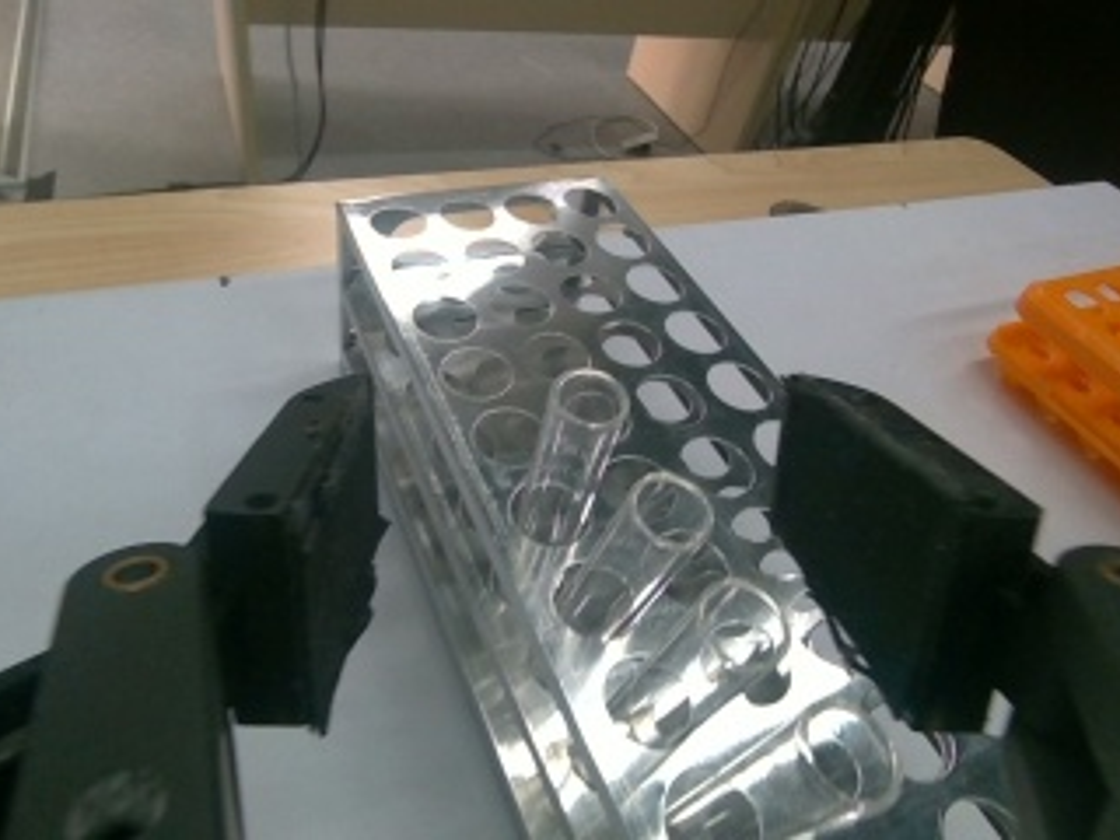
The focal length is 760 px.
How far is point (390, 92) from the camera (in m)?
1.94
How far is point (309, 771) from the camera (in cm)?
19.8
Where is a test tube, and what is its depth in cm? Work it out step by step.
Location: (586, 414)
Edges: (538, 446), (605, 468)
Apparent size = √((605 − 538)² + (468 − 446)²) = 71 px
True size ≈ 1.7 cm
Depth = focal length × true size / apparent size = 760 × 1.7 / 71 = 18.2 cm
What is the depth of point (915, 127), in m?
1.46
